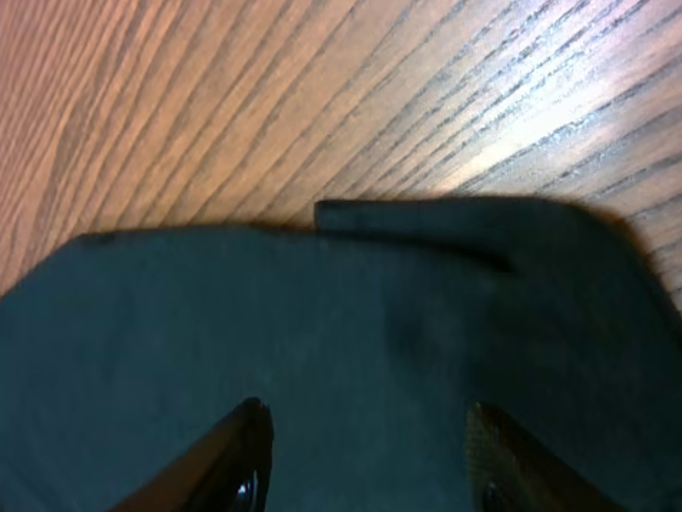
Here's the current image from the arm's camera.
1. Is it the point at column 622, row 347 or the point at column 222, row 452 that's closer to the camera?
The point at column 222, row 452
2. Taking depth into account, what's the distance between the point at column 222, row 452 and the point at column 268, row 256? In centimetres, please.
~10.0 cm
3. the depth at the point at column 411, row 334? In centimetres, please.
~14.2 cm
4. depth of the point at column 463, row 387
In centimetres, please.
~13.8 cm
